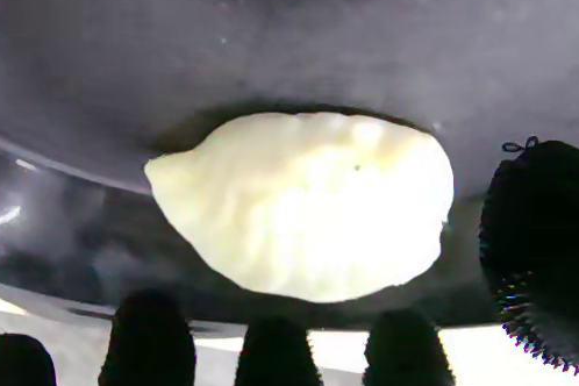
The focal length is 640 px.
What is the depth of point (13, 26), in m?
0.12
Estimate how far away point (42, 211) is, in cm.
16.1
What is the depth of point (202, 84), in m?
0.13
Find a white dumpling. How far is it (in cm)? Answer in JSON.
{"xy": [308, 197], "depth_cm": 13.2}
